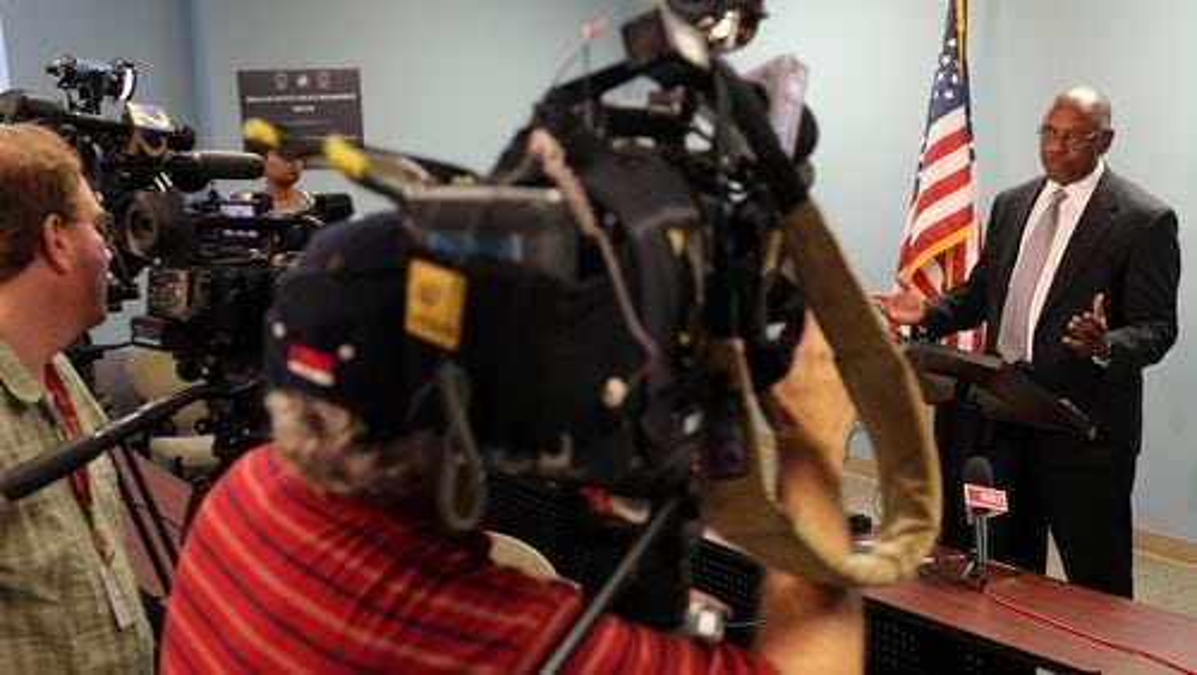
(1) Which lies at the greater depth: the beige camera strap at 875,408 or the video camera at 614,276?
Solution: the beige camera strap
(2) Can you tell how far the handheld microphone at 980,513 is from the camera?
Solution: 251.3 centimetres
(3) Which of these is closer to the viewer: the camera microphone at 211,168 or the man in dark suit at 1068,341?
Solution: the camera microphone
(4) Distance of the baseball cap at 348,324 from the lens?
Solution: 126.4 centimetres
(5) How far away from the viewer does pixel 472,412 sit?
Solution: 120.5 centimetres
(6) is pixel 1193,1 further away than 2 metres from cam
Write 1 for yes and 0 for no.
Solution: 1
